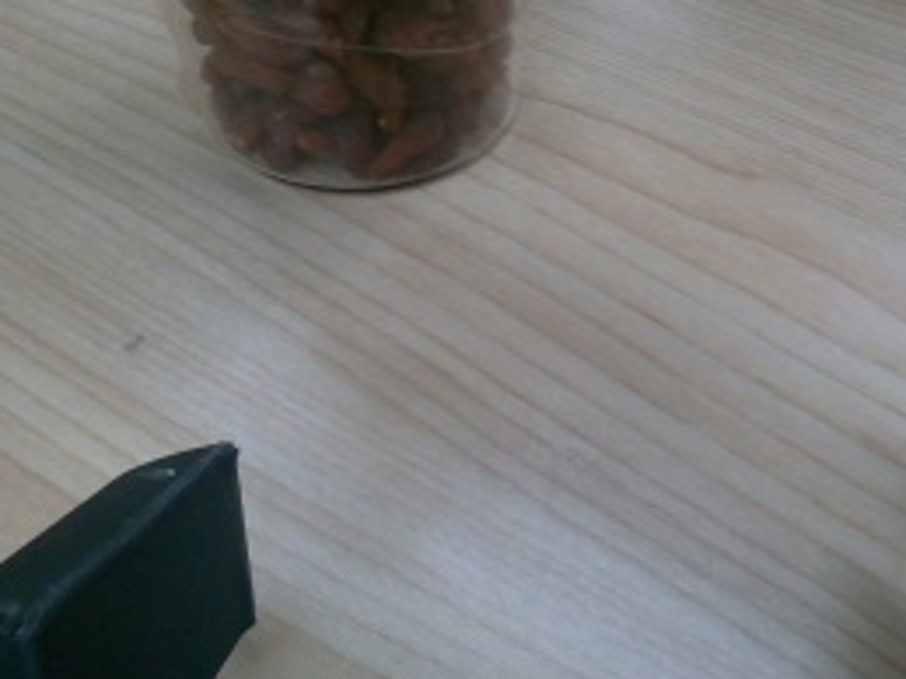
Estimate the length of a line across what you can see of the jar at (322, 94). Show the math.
Actual span ≈ 5.8 cm
Opposite edges: (197, 94), (515, 94)
Apparent span = 515 − 197 = 318 px
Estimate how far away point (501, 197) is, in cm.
14.3
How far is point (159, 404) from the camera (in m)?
0.117
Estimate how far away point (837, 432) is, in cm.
12.0
